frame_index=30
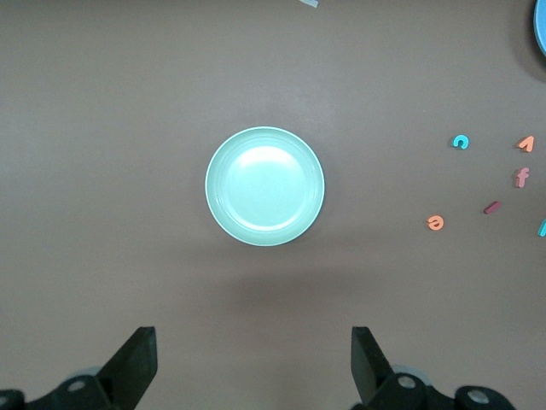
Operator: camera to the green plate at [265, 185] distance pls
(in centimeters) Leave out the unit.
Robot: 56.6
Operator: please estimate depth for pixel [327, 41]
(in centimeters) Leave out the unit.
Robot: 53.9
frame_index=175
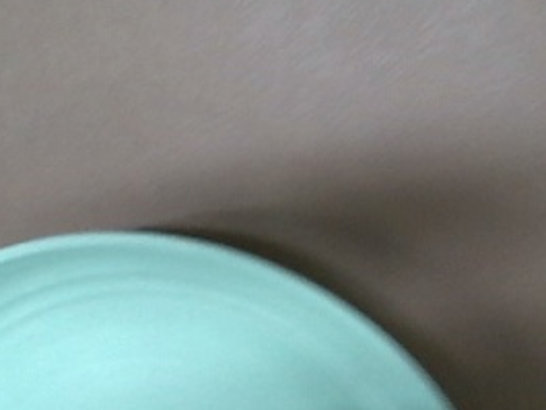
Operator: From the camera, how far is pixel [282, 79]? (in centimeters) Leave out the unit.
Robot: 21.1
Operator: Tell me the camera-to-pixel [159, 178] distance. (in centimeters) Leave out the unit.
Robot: 21.7
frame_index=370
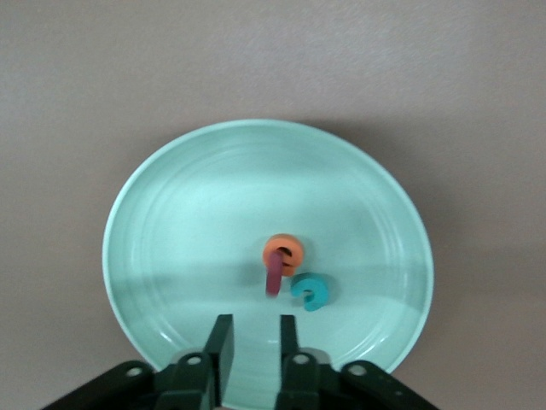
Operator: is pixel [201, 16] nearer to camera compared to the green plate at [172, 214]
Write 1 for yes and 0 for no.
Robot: 1
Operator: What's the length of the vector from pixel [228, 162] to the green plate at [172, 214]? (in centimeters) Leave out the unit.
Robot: 5.0
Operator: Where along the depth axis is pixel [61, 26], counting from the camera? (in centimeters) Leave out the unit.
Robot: 18.5
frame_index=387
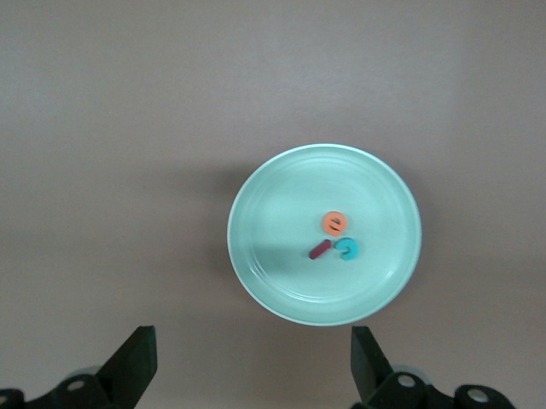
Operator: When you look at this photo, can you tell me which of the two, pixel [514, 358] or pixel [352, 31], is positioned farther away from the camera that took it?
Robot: pixel [514, 358]
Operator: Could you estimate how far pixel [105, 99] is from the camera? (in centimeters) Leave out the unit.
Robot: 34.5
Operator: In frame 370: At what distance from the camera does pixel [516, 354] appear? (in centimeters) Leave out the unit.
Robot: 22.6
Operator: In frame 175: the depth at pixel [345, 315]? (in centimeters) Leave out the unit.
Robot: 19.0
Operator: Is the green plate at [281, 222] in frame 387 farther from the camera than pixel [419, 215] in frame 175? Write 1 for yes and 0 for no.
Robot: 1
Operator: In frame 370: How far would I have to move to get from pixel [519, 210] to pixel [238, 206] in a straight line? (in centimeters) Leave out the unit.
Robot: 16.9
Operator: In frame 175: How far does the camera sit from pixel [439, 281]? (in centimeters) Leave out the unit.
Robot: 21.2
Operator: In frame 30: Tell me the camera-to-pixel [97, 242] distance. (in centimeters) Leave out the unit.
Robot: 59.2
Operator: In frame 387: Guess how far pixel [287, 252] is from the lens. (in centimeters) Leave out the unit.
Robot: 36.6
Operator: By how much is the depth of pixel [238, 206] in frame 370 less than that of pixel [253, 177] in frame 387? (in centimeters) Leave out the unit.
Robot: 12.7
